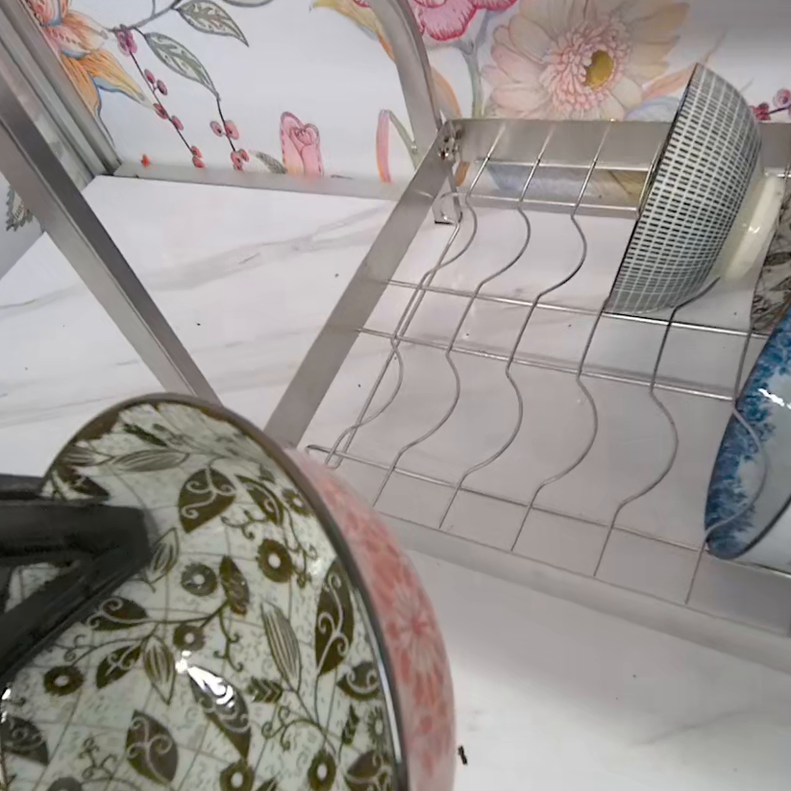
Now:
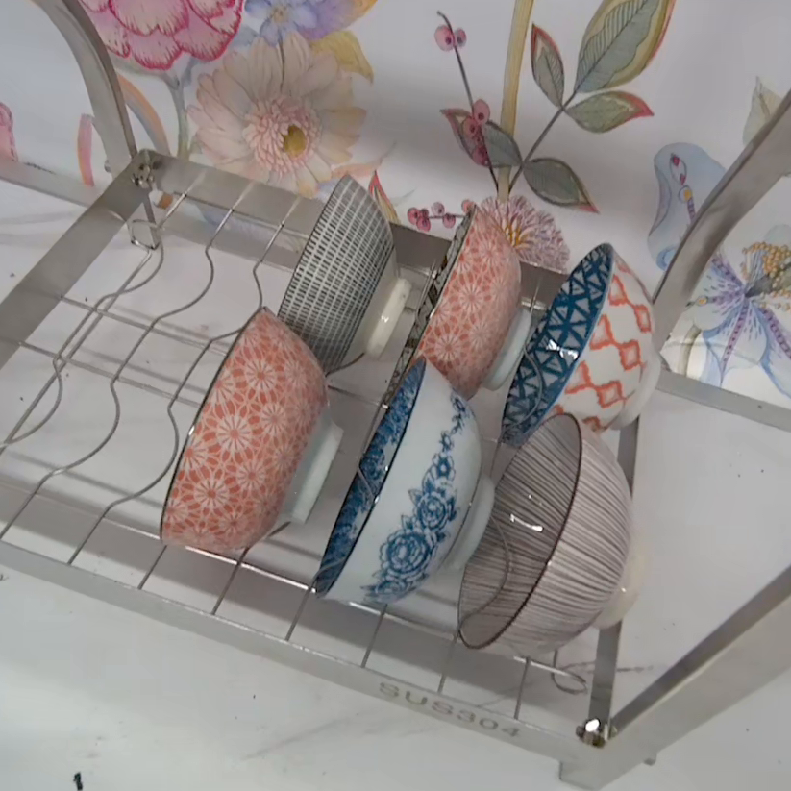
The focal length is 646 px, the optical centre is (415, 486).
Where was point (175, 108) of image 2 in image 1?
[469, 74]
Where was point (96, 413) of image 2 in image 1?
[437, 387]
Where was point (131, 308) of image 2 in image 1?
[451, 280]
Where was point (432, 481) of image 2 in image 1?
out of view
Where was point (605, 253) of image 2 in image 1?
out of view
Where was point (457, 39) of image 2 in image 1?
out of view
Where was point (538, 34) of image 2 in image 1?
out of view
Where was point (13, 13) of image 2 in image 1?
[320, 30]
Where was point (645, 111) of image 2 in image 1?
out of view
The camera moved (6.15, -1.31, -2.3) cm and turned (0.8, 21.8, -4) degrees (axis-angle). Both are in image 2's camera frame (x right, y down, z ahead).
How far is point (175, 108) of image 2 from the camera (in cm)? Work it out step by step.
Match in image 1: (469, 74)
Lens distortion: small, but non-square pixels can throw off triangulation
Depth ~ 49.2 cm
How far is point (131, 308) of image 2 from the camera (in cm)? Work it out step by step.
Match in image 1: (451, 280)
Lens distortion: small, but non-square pixels can throw off triangulation
Depth ~ 46.5 cm
